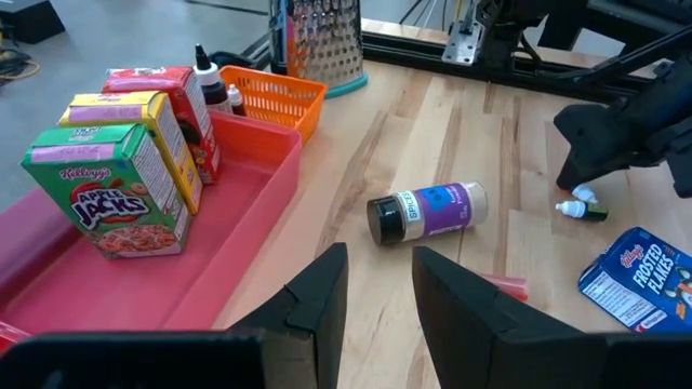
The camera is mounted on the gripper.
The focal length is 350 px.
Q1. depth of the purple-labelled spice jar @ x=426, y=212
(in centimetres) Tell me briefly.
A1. About 32.3 cm from the camera.

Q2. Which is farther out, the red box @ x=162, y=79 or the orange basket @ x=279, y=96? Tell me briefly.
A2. Farther: the orange basket

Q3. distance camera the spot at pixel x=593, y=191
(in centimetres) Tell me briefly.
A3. It's about 40.5 cm away.

